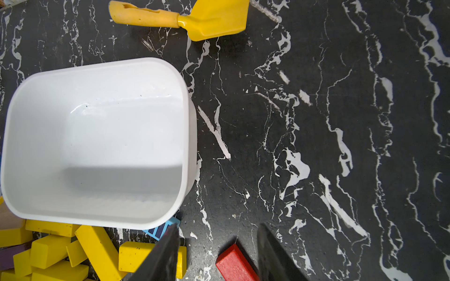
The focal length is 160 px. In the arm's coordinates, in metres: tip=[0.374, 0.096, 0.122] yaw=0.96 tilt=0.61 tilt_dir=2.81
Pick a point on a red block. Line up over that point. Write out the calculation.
Red block: pixel (234, 265)
Spot straight below the gripper: (235, 196)
Offset right in the picture ≈ -0.001 m
Offset up in the picture ≈ -0.070 m
Picture right, in the arm's axes = (cos(yaw), sin(yaw)) = (cos(0.96), sin(0.96)) = (0.574, 0.819)
Picture up, in the arm's axes = (-sin(yaw), cos(yaw)) = (-0.819, 0.574)
Move = offset right × picture right + offset up × picture up = -0.001 × (0.574, 0.819) + (-0.070) × (-0.819, 0.574) = (0.057, -0.041) m
Target = tip + move = (0.374, 0.096) + (0.057, -0.041) = (0.431, 0.055) m
Length of the move = √(0.057² + (-0.041)²) = 0.070 m
Lined up already (within 0.02 m)? 0.070 ≥ 0.02, so no
